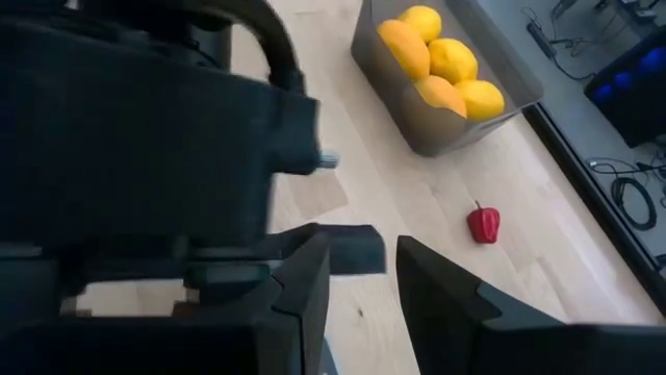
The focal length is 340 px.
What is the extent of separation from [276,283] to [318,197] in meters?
0.25

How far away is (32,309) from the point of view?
0.10m

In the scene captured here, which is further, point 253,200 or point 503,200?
point 503,200

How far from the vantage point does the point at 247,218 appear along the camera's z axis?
0.08m

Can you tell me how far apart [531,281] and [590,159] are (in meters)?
1.98

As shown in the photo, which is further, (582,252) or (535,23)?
(535,23)

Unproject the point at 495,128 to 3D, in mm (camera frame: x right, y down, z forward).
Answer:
(193, -73, 399)

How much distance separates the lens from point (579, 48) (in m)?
2.34

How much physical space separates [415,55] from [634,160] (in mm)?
2347

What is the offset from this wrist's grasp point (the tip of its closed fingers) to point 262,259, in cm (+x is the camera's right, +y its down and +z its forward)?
(-4.0, 1.0, 3.0)

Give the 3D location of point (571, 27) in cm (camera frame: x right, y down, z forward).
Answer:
(171.7, -117.4, 240.6)

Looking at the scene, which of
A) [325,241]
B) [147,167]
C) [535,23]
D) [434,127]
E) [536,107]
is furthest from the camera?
[535,23]

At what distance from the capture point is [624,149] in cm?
200.7

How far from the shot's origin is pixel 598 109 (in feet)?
6.94

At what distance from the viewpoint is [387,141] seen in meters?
0.37

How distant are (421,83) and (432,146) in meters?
0.07

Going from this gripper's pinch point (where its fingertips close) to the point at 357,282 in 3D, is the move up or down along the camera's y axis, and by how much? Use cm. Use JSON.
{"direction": "down", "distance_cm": 6.5}

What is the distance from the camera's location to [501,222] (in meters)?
0.37

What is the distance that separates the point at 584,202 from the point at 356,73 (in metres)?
0.33

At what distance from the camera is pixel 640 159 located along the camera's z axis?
200.4 cm

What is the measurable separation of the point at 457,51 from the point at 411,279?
372mm

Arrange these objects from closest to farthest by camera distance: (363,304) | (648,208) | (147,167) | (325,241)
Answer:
(147,167), (325,241), (363,304), (648,208)

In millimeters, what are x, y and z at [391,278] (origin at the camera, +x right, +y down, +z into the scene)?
(53, 82, 312)

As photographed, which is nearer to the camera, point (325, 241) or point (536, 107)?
point (325, 241)

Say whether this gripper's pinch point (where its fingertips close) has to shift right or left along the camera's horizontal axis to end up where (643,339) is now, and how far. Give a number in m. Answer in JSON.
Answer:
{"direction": "right", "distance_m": 0.022}

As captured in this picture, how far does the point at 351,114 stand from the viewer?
375 mm

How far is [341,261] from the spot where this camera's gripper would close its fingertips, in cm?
3.5
